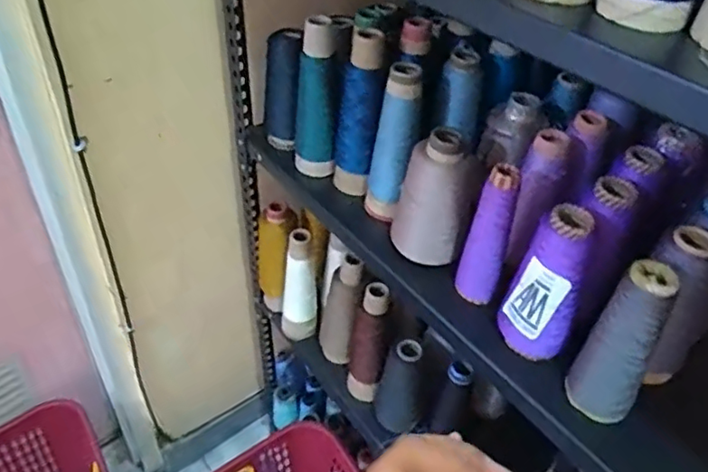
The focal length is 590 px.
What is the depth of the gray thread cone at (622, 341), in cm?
55.3
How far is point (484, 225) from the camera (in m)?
0.635
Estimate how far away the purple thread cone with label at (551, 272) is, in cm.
60.1
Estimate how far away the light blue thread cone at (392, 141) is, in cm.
74.2
